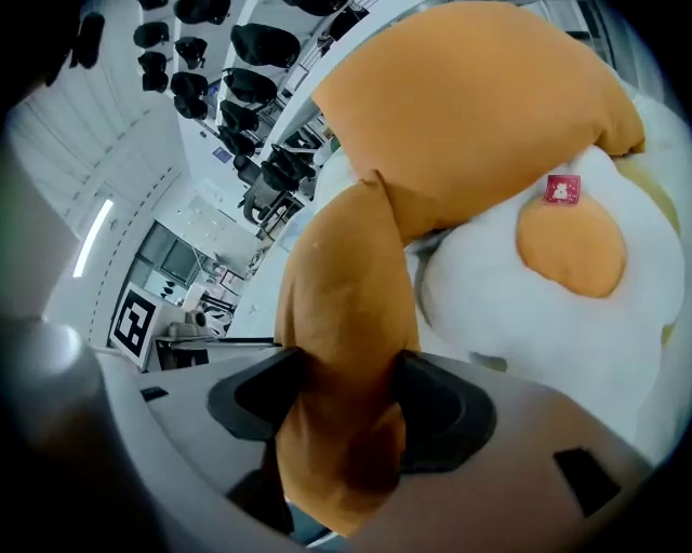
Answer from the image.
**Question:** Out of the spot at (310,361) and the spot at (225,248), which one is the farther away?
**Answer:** the spot at (225,248)

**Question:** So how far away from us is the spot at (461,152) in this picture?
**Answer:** approximately 0.12m

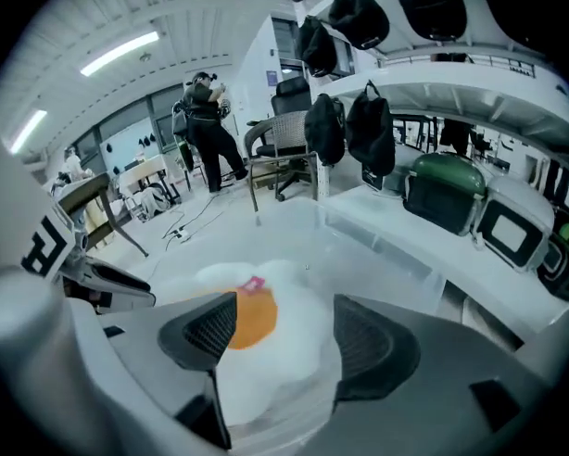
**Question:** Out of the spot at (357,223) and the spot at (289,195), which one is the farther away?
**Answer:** the spot at (289,195)

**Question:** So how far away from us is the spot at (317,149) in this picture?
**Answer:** approximately 0.48m

